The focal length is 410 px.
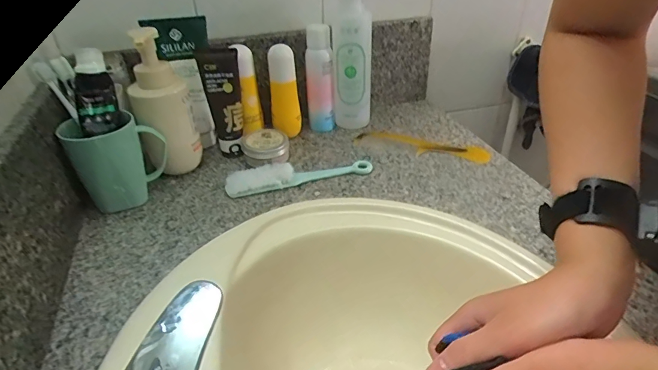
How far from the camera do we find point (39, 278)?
0.377 metres

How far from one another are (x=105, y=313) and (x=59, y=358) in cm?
5.1

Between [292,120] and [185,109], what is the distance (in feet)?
0.597

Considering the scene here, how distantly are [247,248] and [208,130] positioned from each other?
0.272 metres

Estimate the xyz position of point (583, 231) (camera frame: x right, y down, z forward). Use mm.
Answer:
(171, 32, 278)

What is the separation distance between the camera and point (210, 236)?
489mm

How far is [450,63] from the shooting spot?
2.581 ft

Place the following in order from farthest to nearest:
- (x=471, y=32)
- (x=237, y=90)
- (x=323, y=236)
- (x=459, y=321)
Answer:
(x=471, y=32) → (x=237, y=90) → (x=323, y=236) → (x=459, y=321)

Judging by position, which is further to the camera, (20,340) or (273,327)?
(273,327)

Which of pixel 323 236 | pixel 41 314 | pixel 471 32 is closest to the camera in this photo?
pixel 41 314

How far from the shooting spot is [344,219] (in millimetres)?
500

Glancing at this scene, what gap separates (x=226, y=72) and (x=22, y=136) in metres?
0.258

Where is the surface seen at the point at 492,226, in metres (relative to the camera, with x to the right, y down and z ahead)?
(0.196, 0.050, 0.493)

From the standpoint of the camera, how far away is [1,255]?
32.6 centimetres

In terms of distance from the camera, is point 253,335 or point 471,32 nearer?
point 253,335

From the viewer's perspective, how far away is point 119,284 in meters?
0.431

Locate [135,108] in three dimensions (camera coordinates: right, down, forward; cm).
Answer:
(-24.8, -9.8, 52.9)

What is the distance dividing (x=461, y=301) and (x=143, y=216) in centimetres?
41.0

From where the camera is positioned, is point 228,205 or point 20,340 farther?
point 228,205

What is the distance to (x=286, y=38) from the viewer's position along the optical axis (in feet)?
2.166

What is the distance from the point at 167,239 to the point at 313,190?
19.5 centimetres

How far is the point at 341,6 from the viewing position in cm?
63.1

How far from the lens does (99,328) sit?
386 millimetres
